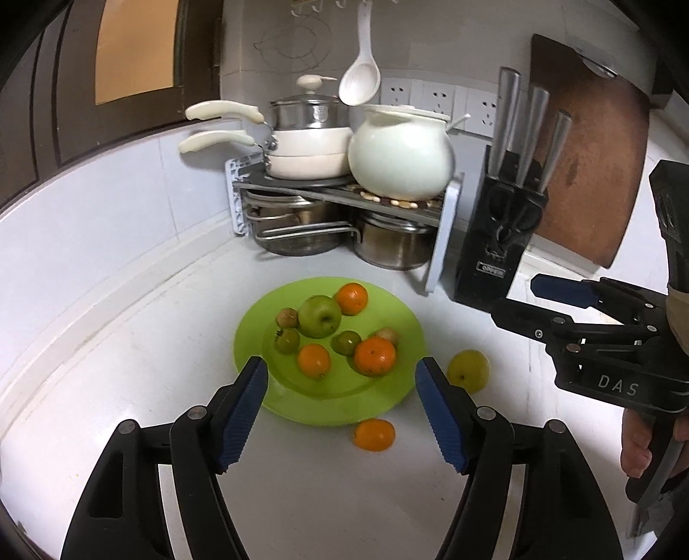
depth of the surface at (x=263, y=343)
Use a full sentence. The z-distance from the camera to the surface at (x=263, y=343) is 29.8 centimetres.
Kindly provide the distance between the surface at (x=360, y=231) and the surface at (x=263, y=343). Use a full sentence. Measured point to point, the surface at (x=360, y=231) and the surface at (x=263, y=343) are 24.4 centimetres apart.
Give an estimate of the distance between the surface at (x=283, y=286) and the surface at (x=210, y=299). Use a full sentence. Between the surface at (x=283, y=286) and the surface at (x=210, y=299), the distance is 12.1 centimetres.
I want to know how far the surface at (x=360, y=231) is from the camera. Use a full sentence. In camera coordinates, the surface at (x=360, y=231) has a depth of 43.4 centimetres.
